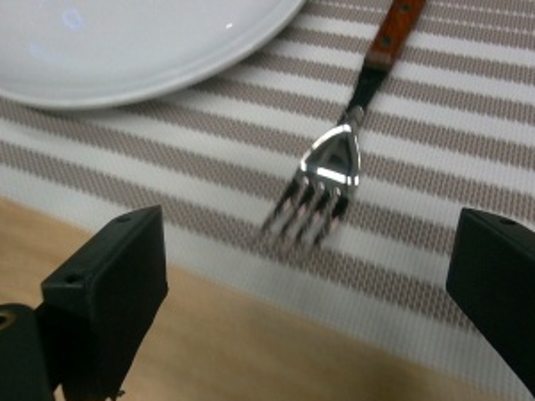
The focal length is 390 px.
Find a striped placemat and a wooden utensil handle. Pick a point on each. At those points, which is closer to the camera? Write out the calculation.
Striped placemat: pixel (496, 129), depth ~ 15.4 cm
Wooden utensil handle: pixel (398, 22), depth ~ 18.7 cm
Depths: 15.4 < 18.7
Closer to the camera: striped placemat
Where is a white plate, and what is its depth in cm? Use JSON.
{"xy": [63, 54], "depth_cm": 20.6}
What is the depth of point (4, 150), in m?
0.18
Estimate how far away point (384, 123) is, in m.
0.16
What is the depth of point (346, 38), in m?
0.19
